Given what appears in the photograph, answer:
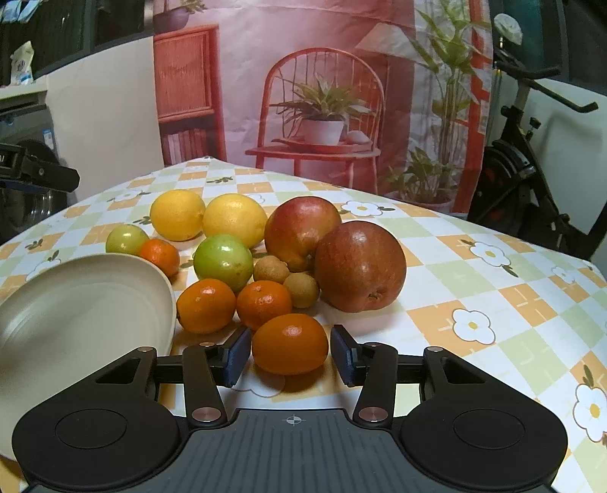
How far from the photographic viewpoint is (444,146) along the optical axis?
90.3cm

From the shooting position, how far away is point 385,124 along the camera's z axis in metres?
0.846

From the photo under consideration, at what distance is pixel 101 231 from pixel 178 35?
0.692m

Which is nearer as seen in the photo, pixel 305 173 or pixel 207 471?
pixel 207 471

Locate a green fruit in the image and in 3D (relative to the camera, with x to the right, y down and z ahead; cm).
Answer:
[223, 262], at (-4.7, -0.2, 19.5)

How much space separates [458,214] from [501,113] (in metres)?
0.523

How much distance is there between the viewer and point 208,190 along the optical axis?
0.431 metres

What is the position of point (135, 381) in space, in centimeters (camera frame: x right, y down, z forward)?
(-4.3, 3.2, 6.5)

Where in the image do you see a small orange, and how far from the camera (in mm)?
[159, 257], 219 mm

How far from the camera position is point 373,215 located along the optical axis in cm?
35.0

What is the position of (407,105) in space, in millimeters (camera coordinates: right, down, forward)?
(406, -554, 811)

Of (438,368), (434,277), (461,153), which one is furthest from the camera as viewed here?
(461,153)

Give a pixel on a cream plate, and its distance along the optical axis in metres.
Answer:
(84,300), 0.197 metres

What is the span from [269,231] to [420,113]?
920mm

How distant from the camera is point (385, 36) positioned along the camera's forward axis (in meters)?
0.661

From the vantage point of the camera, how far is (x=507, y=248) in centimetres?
28.5

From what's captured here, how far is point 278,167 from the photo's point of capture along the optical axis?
2.933 feet

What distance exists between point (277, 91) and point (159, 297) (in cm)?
78.5

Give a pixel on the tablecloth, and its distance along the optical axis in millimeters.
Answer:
[474, 273], 240 millimeters

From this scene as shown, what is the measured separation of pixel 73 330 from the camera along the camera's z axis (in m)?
0.171

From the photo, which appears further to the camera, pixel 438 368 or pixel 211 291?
pixel 211 291
